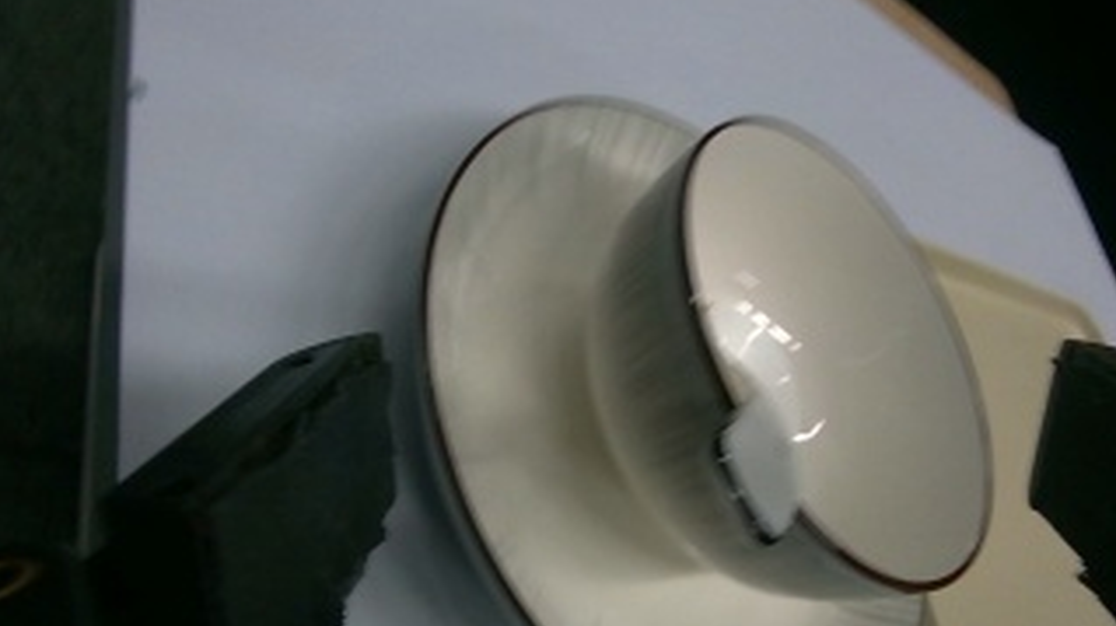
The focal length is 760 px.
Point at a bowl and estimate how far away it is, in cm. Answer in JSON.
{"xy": [816, 299], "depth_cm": 21.5}
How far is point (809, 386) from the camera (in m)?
0.222
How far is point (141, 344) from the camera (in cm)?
13.8
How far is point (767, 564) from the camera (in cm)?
15.0
